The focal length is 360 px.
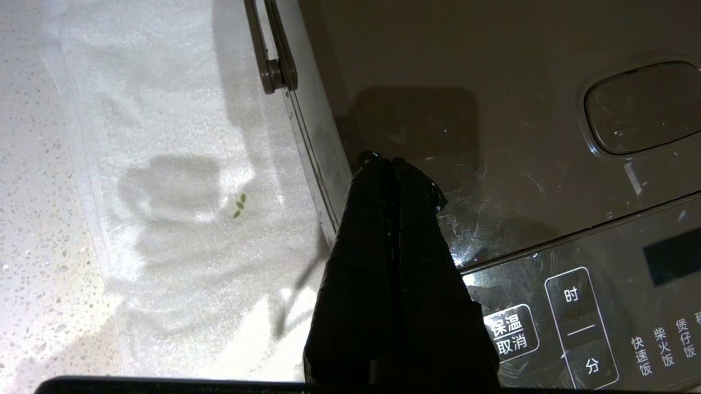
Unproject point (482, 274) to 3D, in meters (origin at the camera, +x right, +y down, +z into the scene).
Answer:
(0.056, 0.031, 0.153)

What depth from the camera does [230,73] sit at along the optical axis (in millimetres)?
298

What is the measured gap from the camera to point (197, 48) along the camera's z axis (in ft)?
0.972

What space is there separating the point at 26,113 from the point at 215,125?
13.5 cm

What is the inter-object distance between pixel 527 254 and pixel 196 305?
23.6 cm

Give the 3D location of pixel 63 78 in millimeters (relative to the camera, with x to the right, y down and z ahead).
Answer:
(-221, -95, 278)

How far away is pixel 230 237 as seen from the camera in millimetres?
287

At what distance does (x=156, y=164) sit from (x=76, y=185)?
5.8 centimetres

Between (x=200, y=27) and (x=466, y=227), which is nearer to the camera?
(x=466, y=227)

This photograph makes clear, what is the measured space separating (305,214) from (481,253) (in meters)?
0.172

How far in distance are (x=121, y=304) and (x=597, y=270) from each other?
30.4 centimetres

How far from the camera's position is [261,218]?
0.292 metres

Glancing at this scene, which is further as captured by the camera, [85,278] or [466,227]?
[85,278]

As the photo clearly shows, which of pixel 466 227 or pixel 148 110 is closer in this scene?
pixel 466 227

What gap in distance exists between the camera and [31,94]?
10.76 inches

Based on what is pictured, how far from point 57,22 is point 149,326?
0.245 meters

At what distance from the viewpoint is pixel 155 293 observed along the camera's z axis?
274 millimetres

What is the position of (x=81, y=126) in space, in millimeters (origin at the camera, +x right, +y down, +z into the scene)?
(-207, -59, 277)

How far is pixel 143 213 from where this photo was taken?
0.279 m

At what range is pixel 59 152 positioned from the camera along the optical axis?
273 mm

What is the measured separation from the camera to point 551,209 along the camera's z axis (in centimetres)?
16.1
